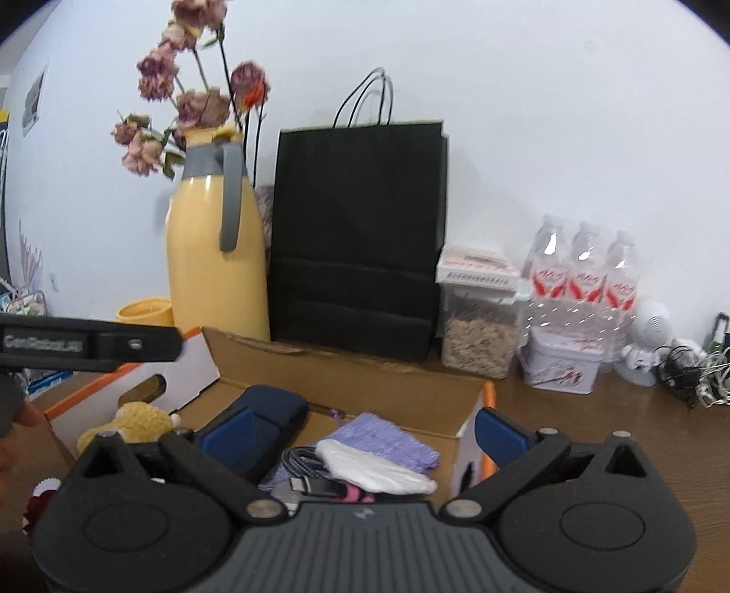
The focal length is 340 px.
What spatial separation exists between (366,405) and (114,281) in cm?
96.6

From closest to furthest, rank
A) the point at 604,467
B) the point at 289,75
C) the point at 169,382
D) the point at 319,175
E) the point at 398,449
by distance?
the point at 604,467
the point at 398,449
the point at 169,382
the point at 319,175
the point at 289,75

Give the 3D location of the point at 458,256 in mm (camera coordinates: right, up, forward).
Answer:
(124, 97, 434)

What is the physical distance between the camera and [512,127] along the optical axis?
16.58 inches

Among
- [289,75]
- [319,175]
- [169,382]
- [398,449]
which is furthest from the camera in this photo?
[289,75]

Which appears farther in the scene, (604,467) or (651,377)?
(651,377)

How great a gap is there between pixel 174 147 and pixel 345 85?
12.56 inches

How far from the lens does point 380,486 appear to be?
0.537 ft

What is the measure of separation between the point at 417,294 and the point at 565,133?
14.02 inches

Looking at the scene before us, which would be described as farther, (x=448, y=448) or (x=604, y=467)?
(x=448, y=448)

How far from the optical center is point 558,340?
0.406m

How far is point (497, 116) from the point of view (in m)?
0.422

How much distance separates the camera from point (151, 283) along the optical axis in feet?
2.559

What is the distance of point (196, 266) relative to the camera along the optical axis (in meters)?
0.370

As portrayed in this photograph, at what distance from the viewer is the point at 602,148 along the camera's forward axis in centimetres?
37.9

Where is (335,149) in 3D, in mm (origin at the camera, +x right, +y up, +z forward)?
(-42, 251, 426)

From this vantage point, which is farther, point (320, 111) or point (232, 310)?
point (320, 111)

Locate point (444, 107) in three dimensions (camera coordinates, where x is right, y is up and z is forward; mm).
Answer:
(124, 349, 443)

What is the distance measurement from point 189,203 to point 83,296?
3.427 feet

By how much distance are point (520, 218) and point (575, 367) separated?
0.241 m

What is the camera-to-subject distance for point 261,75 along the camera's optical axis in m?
0.340

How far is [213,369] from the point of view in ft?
1.256

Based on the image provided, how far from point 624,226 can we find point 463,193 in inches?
10.91
